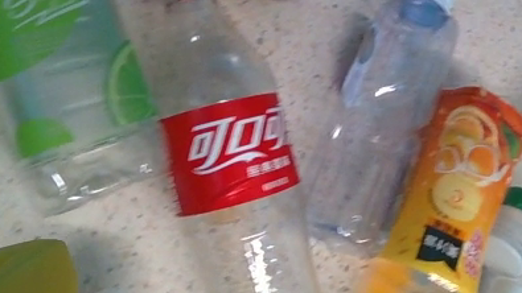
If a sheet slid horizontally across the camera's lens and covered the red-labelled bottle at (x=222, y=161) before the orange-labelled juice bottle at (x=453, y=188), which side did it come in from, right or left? left
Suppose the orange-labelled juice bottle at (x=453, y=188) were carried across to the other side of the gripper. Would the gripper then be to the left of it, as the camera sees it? no
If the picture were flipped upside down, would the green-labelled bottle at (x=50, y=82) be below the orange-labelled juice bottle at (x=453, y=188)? yes
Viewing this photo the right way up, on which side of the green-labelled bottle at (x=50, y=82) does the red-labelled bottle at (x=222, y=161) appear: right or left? right
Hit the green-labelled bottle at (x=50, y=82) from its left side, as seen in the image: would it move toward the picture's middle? yes
